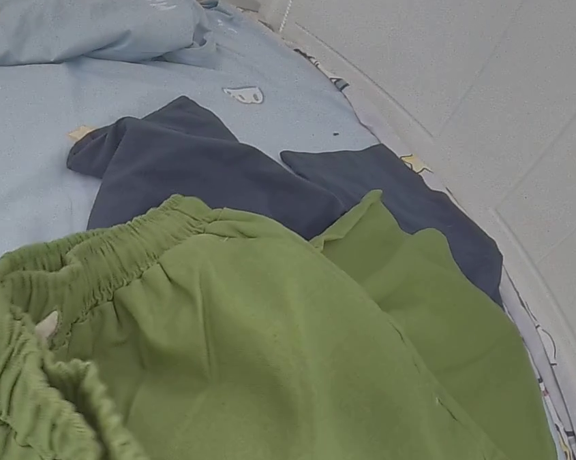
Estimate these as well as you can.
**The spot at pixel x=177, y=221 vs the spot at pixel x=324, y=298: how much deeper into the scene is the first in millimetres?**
27 mm

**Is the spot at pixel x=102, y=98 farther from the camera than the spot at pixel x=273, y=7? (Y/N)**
N

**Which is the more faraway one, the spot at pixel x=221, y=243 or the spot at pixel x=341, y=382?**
the spot at pixel x=221, y=243

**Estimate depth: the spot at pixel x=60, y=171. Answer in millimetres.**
226 mm

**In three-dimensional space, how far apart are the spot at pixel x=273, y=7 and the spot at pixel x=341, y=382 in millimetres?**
994 mm

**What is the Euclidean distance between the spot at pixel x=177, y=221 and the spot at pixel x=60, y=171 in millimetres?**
121 mm

